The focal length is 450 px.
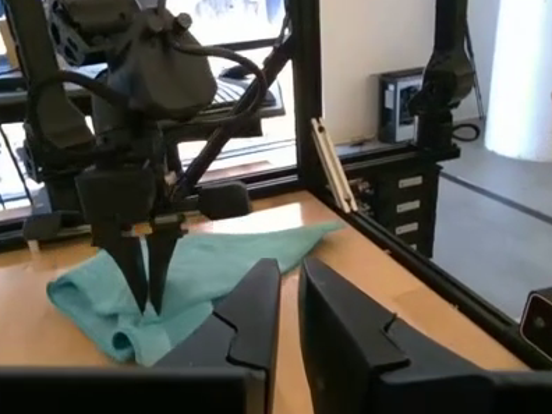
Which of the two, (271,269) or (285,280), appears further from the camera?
(285,280)

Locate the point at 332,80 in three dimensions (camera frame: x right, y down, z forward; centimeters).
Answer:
(41.4, -94.4, 337.5)

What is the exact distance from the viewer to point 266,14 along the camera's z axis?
118.59 inches

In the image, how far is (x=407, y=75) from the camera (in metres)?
3.459

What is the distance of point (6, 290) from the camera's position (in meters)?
0.503

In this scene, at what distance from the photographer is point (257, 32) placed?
304.0 cm

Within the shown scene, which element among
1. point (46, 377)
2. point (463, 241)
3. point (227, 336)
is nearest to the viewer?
point (46, 377)

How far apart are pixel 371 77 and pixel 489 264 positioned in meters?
1.869

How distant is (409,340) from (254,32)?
10.524ft

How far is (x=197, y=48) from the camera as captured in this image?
1.091 feet

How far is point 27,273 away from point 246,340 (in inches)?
22.20

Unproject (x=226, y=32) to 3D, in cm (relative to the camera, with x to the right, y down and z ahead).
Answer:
(-33.4, -116.5, 298.5)

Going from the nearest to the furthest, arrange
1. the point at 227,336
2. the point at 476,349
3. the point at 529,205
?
1. the point at 227,336
2. the point at 476,349
3. the point at 529,205

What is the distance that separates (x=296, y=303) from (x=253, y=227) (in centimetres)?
18.2

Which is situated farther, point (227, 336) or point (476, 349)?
point (476, 349)

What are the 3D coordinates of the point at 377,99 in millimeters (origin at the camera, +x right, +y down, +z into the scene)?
(774, -830, 3523)

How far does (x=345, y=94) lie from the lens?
3.441 meters

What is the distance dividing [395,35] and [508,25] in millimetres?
744

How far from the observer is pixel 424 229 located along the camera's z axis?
0.820 meters

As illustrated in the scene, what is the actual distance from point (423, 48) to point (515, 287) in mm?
2179

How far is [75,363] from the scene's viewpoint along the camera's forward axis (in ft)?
1.279

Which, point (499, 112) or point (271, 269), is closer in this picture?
point (271, 269)

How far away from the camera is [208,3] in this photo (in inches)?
113.21
